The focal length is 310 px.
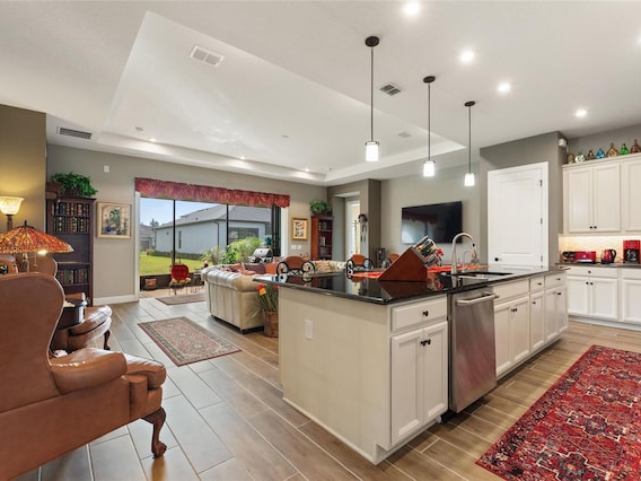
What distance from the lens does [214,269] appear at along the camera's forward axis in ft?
17.6

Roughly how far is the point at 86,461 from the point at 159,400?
19.8 inches

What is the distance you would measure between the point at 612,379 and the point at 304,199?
7.76m

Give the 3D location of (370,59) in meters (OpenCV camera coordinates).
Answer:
(0.48, -1.69, 2.92)

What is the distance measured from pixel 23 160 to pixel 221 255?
181 inches

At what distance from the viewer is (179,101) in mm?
4657

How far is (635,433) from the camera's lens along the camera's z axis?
1886 millimetres

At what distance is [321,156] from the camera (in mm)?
7333

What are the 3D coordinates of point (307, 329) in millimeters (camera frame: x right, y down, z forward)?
(-83, 612, 2179)

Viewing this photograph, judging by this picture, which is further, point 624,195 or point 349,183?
point 349,183

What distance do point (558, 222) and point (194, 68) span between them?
5576mm

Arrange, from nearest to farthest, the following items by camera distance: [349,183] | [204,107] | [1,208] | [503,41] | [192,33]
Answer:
[503,41], [192,33], [1,208], [204,107], [349,183]

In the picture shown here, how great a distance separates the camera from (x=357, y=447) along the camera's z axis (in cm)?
180

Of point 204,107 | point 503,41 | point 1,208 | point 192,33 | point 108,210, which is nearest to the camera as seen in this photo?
point 503,41

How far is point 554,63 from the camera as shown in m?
2.94

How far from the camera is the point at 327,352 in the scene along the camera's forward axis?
2.01 metres

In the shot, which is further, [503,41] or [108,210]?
[108,210]

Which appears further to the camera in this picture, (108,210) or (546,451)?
(108,210)

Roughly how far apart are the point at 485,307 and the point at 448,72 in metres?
2.38

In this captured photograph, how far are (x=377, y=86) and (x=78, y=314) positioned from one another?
342cm

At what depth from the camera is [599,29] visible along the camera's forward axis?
2.46 m

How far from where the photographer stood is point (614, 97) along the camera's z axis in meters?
3.59

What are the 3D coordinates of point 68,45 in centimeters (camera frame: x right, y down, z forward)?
(-218, -169, 285)
